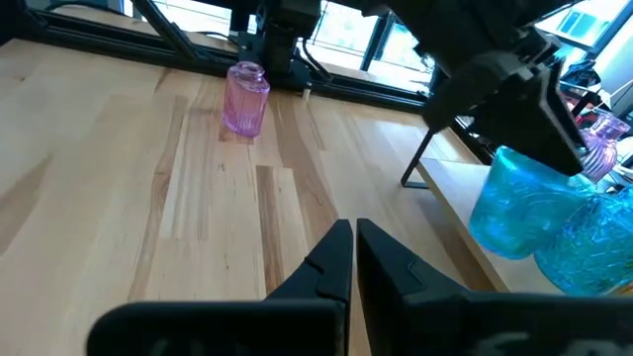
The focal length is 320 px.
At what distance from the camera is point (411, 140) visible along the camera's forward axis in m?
0.561

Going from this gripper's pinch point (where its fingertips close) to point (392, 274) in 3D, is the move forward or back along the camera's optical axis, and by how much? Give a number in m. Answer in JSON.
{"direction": "back", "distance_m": 0.042}

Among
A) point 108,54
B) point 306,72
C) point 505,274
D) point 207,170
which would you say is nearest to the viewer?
point 505,274

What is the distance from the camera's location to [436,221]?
0.406 metres

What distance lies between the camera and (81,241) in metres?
0.247

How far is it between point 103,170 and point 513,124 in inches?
14.01

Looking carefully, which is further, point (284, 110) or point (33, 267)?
point (284, 110)

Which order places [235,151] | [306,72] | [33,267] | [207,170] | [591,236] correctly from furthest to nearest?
[306,72], [235,151], [207,170], [591,236], [33,267]

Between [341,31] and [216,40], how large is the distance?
8.428 ft

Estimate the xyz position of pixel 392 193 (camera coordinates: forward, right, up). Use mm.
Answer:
(423, 92, -18)

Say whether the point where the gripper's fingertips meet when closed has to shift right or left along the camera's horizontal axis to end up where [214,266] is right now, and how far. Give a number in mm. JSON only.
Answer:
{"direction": "left", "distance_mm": 100}

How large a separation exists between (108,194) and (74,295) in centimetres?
10.0

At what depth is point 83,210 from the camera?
0.880ft

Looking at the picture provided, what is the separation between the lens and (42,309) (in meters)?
0.205

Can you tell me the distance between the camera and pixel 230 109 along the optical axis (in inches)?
16.33

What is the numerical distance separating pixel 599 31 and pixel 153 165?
5865 mm

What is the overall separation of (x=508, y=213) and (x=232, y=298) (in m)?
0.229

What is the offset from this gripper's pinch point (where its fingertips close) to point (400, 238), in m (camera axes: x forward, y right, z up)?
(0.250, 0.076, -0.048)

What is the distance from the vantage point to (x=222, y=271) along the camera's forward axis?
0.264 meters

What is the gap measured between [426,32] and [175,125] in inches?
12.08

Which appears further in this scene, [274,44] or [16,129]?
[274,44]

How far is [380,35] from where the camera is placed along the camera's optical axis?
2.671 meters

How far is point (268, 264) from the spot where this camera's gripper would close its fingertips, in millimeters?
192

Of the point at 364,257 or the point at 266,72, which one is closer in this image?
the point at 364,257

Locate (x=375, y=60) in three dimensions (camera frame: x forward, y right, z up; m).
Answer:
(2.989, 0.494, 1.104)

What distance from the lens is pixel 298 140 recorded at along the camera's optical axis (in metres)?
0.453

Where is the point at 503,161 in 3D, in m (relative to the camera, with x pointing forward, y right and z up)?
(0.251, 0.143, 0.014)
